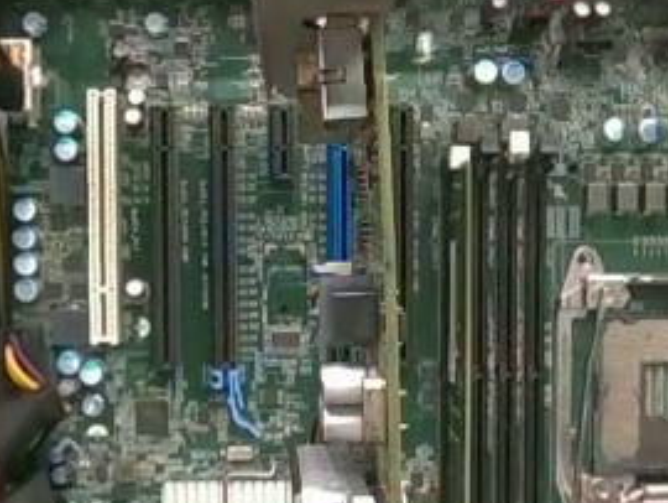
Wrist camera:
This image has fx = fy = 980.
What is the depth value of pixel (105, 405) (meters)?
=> I'd say 0.334 m.
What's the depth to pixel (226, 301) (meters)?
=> About 0.332 m from the camera.
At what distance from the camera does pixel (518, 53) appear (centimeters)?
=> Depth: 35.0 cm.
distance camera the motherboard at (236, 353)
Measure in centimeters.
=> Maybe 33.9 cm.
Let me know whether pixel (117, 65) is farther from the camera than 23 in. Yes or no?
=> No
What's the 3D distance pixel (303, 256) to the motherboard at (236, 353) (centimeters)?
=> About 4.1 cm, straight-line.
